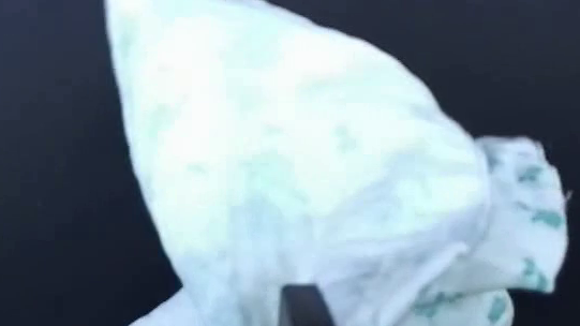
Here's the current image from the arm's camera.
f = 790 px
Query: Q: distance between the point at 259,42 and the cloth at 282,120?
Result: 2.1 cm
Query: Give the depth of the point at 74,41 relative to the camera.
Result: 33.7 cm
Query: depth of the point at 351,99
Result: 18.5 cm
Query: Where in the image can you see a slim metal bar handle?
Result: not in view
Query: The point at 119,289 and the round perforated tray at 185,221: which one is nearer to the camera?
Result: not visible
